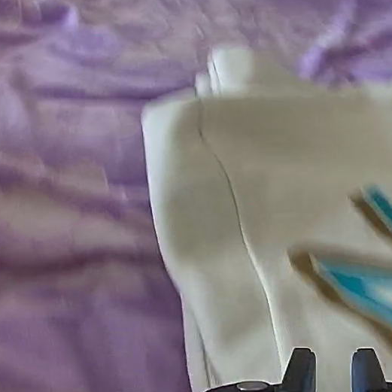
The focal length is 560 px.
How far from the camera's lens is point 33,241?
230 millimetres

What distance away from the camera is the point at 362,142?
0.29m

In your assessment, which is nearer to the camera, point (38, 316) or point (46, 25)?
point (38, 316)

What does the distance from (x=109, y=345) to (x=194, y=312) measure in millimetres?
36

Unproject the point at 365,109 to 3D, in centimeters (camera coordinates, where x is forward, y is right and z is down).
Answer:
(31.7, 9.8, -5.1)

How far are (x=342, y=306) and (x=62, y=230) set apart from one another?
121mm

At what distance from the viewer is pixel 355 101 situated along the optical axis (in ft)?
1.05

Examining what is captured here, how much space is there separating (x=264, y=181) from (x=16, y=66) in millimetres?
175

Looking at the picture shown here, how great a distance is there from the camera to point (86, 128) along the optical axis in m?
0.29

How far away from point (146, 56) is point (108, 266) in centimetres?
15.8

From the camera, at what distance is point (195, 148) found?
0.820 ft

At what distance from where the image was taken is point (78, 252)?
23.6 centimetres

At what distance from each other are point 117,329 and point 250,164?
0.10m

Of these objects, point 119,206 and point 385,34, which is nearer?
point 119,206

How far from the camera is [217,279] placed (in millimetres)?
221

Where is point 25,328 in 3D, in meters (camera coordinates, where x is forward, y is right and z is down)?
(0.204, -0.067, 0.048)

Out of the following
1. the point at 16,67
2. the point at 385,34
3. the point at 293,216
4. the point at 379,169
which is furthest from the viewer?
the point at 385,34

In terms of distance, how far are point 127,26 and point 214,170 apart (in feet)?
0.55

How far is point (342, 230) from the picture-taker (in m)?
0.25

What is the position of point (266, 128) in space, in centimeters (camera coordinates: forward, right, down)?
(27.2, 3.4, -3.3)

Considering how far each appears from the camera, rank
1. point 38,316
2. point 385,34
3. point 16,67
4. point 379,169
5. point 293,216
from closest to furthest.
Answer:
point 38,316 → point 293,216 → point 379,169 → point 16,67 → point 385,34

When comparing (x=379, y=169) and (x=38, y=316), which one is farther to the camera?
(x=379, y=169)

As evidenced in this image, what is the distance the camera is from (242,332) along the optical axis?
206 millimetres
